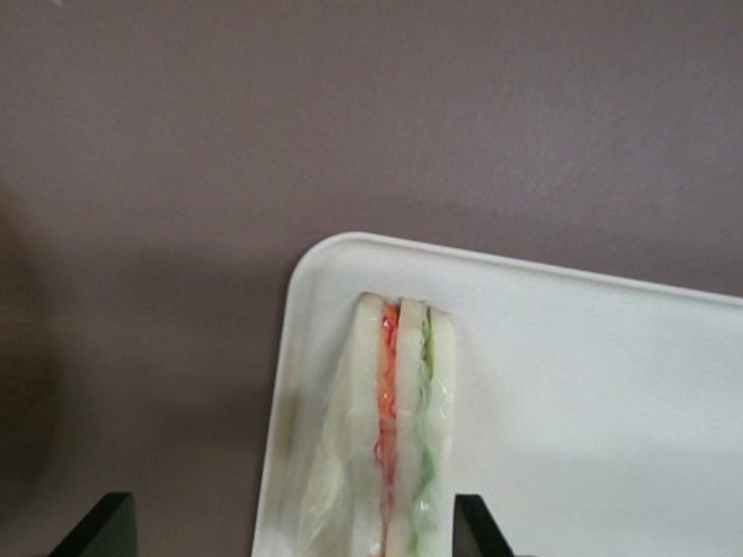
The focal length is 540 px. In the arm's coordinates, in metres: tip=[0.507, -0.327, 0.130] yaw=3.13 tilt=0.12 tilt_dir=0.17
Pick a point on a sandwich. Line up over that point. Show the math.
Sandwich: at (394, 476)
Where the gripper would land: (340, 387)
Offset right in the picture ≈ 0.028 m
Offset up in the picture ≈ -0.039 m
Picture right, in the arm's axes = (cos(yaw), sin(yaw)) = (cos(3.13), sin(3.13)) = (-1.000, 0.012)
Picture up, in the arm's axes = (-sin(yaw), cos(yaw)) = (-0.012, -1.000)
Move = offset right × picture right + offset up × picture up = 0.028 × (-1.000, 0.012) + (-0.039) × (-0.012, -1.000) = (-0.028, 0.039) m
Goal = tip + move = (0.507, -0.327) + (-0.028, 0.039) = (0.479, -0.288) m
Distance to move = √((-0.028)² + 0.039²) = 0.048 m
Lined up to begin with (within 0.02 m)? 0.048 ≥ 0.02, so no
